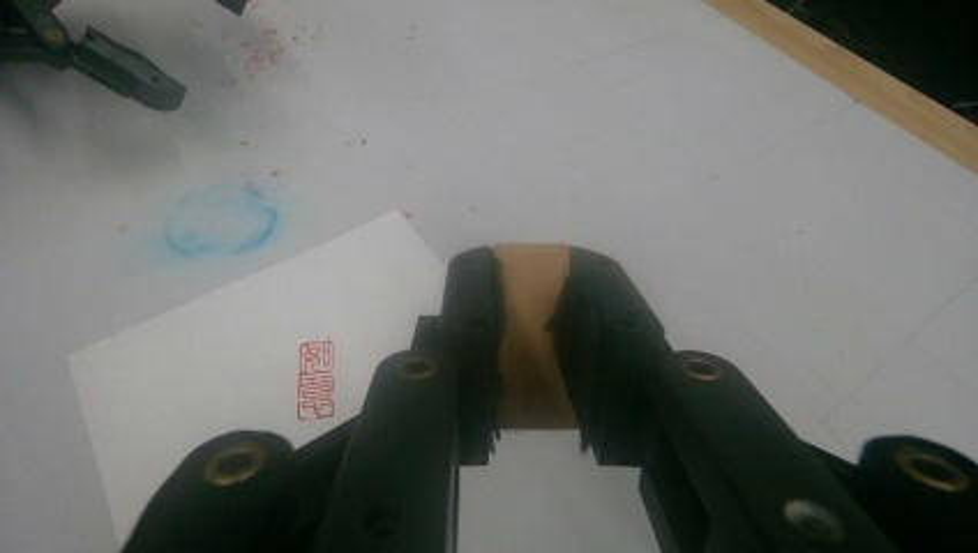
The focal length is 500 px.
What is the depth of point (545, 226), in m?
0.247
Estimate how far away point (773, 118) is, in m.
0.316
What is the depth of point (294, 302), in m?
0.210
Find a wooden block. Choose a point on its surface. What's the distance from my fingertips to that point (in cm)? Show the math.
Where the fingertips would meet: pixel (527, 305), depth ≈ 11.2 cm
Wooden block: pixel (533, 266), depth ≈ 9.7 cm
Ahead = object depth - fingertip depth = 9.7 - 11.2 = -1.5 cm
Right of the fingertips ≈ 0.0 cm
Down from the fingertips ≈ -0.8 cm
Distance = sqrt(ahead^2 + right^2 + down^2) = sqrt((-1.5)^2 + 0.0^2 + (-0.8)^2) = 1.7 cm
